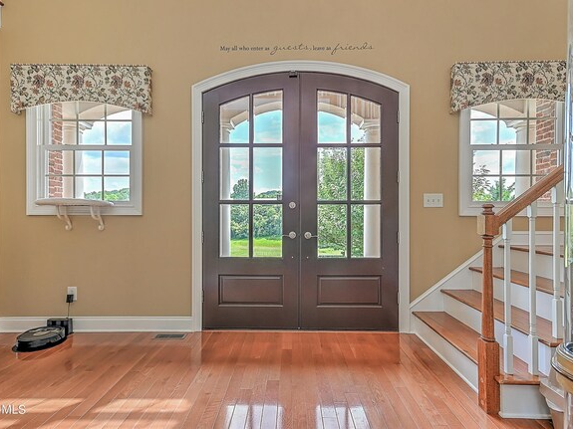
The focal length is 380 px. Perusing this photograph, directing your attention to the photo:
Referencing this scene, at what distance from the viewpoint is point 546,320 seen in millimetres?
2370

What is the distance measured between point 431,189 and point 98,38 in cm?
337

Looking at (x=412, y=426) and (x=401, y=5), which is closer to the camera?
(x=412, y=426)

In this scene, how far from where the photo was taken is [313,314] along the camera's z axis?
3.50 meters

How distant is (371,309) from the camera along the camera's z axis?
348cm

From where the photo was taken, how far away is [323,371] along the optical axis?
8.58 feet

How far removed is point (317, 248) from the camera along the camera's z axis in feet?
11.5

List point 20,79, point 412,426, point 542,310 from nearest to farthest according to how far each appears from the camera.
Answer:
1. point 412,426
2. point 542,310
3. point 20,79

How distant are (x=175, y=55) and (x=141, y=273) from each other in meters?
2.04

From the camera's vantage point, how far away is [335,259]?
351 cm

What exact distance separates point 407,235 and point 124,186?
2661 mm

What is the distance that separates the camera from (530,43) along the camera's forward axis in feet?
11.2

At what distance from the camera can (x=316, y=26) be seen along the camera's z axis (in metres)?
3.50

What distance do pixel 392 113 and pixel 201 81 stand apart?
1.78 metres

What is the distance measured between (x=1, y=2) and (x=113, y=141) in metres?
1.56

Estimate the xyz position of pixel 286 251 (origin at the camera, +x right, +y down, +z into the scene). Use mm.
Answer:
(2, 341, 3520)

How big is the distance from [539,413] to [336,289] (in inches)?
69.7

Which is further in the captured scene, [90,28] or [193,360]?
[90,28]

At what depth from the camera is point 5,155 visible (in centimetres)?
353

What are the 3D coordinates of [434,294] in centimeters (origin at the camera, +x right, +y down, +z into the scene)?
(136, 73, 346)

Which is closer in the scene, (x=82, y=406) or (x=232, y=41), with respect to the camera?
(x=82, y=406)

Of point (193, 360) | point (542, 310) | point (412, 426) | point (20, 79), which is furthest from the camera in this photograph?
point (20, 79)

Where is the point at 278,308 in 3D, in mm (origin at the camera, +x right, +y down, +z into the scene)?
(-72, 864, 3515)
